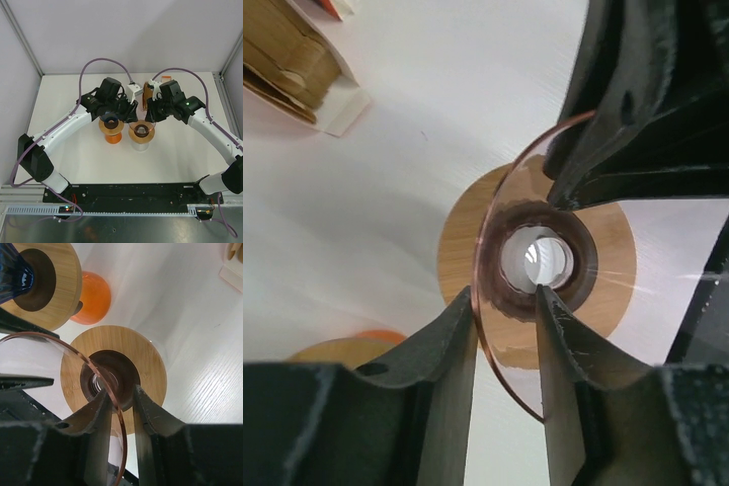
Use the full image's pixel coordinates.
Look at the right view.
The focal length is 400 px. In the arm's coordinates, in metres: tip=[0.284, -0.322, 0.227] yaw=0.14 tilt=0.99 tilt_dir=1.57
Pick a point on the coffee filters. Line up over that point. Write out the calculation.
Coffee filters: at (255, 45)
Going straight down, the gripper lands at: (459, 286)
Error right in the image ≈ -0.145 m
Error up in the image ≈ 0.164 m
Image right, in the arm's axes = (cos(yaw), sin(yaw)) = (cos(0.14), sin(0.14)) = (0.990, 0.140)
Image up, in the arm's axes = (-sin(yaw), cos(yaw)) = (-0.140, 0.990)
Move = error right · image right + error up · image up = -0.145 · (0.990, 0.140) + 0.164 · (-0.140, 0.990) = (-0.167, 0.142) m
Target = tip + move = (0.284, -0.322) + (-0.167, 0.142) = (0.117, -0.180) m
Length of the move = √((-0.167)² + 0.142²) = 0.219 m
Lined up before moving (within 0.02 m)? 0.219 ≥ 0.02, so no
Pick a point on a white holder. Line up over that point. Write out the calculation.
White holder: at (341, 110)
Going straight down, the gripper lands at: (459, 286)
Error right in the image ≈ -0.104 m
Error up in the image ≈ 0.153 m
Image right, in the arm's axes = (cos(yaw), sin(yaw)) = (cos(0.14), sin(0.14)) = (0.990, 0.140)
Image up, in the arm's axes = (-sin(yaw), cos(yaw)) = (-0.140, 0.990)
Move = error right · image right + error up · image up = -0.104 · (0.990, 0.140) + 0.153 · (-0.140, 0.990) = (-0.124, 0.137) m
Target = tip + move = (0.284, -0.322) + (-0.124, 0.137) = (0.160, -0.185) m
Length of the move = √((-0.124)² + 0.137²) = 0.185 m
Lined up before moving (within 0.02 m)? 0.185 ≥ 0.02, so no
